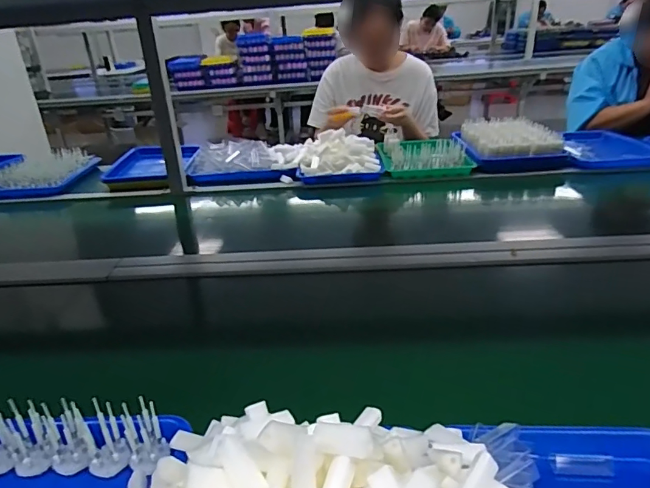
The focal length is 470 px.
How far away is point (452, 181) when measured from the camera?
1.409m

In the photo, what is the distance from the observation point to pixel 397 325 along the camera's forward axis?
163.8 centimetres

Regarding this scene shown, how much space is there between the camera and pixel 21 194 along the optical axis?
143.8 cm

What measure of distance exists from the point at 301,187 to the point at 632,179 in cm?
124.3

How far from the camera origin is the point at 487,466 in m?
0.363

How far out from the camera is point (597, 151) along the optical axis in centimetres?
148.1

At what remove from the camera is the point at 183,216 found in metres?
1.389

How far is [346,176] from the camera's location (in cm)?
135.8

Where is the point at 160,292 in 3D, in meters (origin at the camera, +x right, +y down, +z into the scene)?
(-0.668, 0.195, 1.857)

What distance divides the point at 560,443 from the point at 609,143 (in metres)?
1.341

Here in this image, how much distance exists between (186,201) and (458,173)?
2.640 feet

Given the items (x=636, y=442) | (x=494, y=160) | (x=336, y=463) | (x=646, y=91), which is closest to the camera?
(x=336, y=463)

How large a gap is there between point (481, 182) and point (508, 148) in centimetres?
12.6

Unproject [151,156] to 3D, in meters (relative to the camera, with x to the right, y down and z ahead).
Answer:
(-0.635, -0.319, 1.683)

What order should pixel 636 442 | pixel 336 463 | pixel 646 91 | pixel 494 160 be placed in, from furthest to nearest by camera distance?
pixel 646 91 → pixel 494 160 → pixel 636 442 → pixel 336 463

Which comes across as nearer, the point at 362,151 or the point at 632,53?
the point at 362,151

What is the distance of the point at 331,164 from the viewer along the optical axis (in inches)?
53.83

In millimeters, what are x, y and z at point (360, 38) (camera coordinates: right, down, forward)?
(118, -709, 1636)

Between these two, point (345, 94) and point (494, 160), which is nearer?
point (494, 160)

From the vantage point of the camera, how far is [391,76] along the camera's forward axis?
1.826 meters

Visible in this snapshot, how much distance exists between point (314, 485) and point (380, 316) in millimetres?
1342

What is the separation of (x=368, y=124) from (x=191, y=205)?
808 millimetres

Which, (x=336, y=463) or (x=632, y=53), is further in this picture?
(x=632, y=53)
